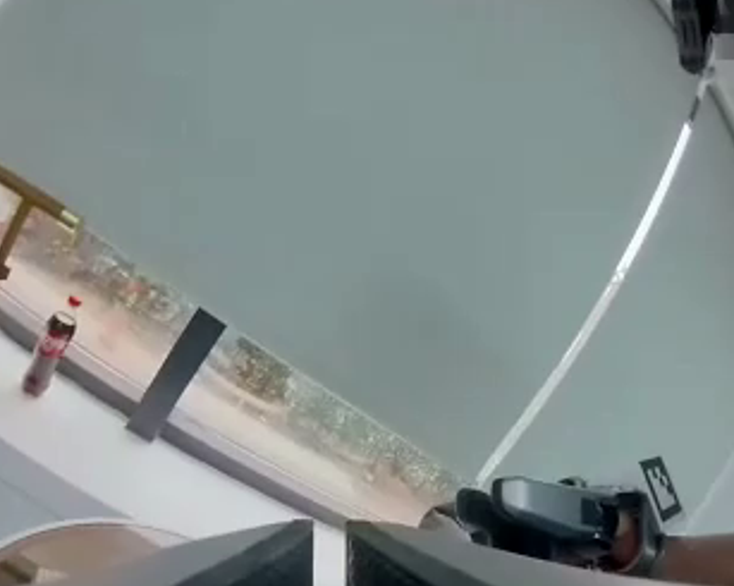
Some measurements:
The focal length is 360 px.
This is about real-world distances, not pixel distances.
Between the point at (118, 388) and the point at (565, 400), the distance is 120.8 centimetres.
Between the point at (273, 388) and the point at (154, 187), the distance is 58.4 centimetres.
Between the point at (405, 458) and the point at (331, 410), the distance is 30.3 centimetres.
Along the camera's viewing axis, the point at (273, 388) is 93.5 centimetres out.
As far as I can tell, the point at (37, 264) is 75.1 centimetres from the camera.
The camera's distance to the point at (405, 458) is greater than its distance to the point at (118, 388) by 34.0 centimetres.
